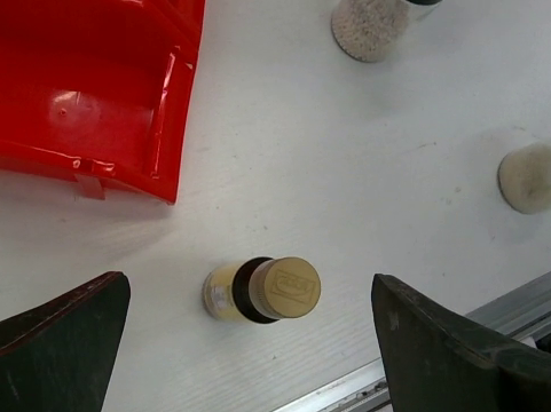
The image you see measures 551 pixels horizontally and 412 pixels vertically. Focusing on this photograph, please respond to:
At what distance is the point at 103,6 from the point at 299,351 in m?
0.28

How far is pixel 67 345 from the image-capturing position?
4.09 inches

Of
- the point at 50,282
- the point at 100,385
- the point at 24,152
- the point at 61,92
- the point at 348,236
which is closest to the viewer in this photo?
the point at 100,385

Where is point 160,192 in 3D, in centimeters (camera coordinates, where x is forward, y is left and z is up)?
(30.3, 7.7, 0.9)

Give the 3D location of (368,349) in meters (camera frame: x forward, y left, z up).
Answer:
(0.366, -0.077, -0.119)

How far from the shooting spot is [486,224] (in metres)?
0.42

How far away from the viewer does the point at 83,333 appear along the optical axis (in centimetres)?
11.3

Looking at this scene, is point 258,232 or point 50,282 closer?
point 50,282

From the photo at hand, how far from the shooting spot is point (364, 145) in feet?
1.32

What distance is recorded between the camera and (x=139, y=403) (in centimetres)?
30.9

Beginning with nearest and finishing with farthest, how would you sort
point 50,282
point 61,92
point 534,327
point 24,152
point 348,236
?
point 24,152, point 50,282, point 61,92, point 348,236, point 534,327

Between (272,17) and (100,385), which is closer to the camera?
(100,385)

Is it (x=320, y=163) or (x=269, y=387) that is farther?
(x=320, y=163)

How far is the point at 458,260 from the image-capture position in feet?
1.34

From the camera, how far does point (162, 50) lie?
1.073 ft

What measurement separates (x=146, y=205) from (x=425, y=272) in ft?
0.80

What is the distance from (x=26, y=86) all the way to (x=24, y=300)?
0.16 metres

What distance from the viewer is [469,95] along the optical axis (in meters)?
0.45

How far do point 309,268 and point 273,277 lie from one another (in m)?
0.02

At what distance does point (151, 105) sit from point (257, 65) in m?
0.10

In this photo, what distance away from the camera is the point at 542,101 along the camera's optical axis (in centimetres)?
47.5

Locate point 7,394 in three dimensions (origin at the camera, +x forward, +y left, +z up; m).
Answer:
(0.080, 0.050, -0.035)

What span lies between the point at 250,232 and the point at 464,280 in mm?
202
